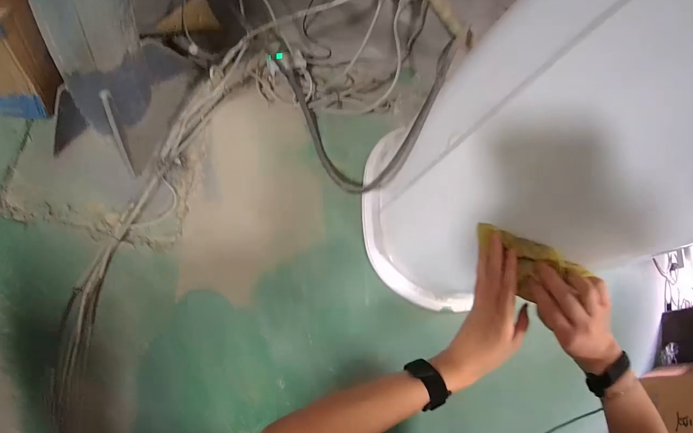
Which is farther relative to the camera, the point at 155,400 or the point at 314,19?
the point at 314,19

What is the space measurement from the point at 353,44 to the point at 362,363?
0.701 m

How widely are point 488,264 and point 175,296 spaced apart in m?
0.489

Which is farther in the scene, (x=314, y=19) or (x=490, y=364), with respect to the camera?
(x=314, y=19)

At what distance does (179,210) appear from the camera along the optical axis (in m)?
0.570

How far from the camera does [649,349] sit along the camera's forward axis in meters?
0.840

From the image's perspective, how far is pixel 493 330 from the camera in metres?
0.314

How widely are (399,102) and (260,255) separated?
1.550 feet

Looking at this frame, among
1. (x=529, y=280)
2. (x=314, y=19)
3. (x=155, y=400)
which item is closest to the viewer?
(x=529, y=280)

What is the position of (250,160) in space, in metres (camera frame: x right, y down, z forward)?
(-0.190, -0.108, 0.628)

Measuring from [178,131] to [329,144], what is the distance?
1.045 feet

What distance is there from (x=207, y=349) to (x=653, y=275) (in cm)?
163.2

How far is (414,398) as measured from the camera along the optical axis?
294 mm

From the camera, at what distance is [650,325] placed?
89.2 centimetres

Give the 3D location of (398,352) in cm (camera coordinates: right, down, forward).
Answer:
(9.4, 26.4, 60.2)

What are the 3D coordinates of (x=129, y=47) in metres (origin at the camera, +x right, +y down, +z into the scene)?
(-0.378, -0.277, 0.421)

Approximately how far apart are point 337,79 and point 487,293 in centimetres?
58.0

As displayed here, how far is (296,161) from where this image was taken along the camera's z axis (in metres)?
0.650

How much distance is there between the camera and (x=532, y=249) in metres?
0.309

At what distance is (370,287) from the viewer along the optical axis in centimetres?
61.9

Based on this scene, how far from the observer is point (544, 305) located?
0.945ft

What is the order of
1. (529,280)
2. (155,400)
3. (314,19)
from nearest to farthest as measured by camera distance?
1. (529,280)
2. (155,400)
3. (314,19)

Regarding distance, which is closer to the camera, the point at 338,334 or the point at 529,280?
the point at 529,280
